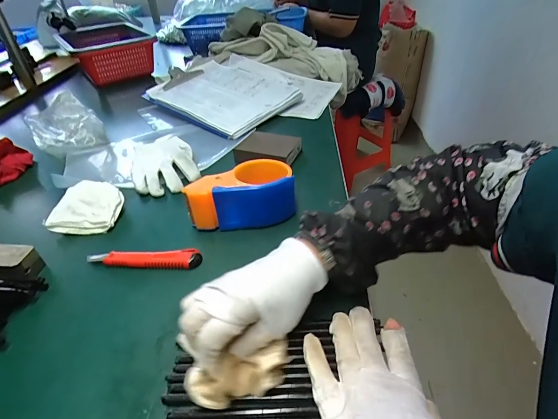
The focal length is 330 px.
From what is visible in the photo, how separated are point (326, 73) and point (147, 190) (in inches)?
23.60

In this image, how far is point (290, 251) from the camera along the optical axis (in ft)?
0.940

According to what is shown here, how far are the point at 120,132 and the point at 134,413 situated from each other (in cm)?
105.5

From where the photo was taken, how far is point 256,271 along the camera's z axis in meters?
0.285

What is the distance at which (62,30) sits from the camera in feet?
3.704

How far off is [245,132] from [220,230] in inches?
10.96

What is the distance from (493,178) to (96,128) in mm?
672

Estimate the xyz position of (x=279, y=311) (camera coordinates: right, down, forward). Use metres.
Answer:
(0.000, 0.080, 0.254)

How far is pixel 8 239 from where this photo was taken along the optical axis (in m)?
0.609

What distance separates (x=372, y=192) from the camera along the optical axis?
12.24 inches

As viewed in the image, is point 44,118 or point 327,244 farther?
point 44,118

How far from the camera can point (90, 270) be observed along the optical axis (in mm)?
383

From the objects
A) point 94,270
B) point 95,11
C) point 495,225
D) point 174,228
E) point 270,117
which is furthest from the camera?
point 95,11

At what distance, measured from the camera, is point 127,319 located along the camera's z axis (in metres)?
0.325

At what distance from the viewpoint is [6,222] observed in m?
0.585

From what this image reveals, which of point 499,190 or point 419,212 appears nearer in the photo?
point 499,190

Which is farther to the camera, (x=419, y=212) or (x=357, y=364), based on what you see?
(x=419, y=212)

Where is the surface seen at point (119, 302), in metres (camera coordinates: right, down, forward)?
(-0.169, 0.098, 0.343)

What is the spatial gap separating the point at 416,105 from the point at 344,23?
109.3 cm

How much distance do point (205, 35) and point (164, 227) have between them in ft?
3.051

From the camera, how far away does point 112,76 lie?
0.990 meters

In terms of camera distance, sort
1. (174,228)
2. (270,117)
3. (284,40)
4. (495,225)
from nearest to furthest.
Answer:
(495,225) < (174,228) < (270,117) < (284,40)

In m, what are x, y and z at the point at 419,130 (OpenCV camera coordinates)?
(1.030, -0.576, 2.383)
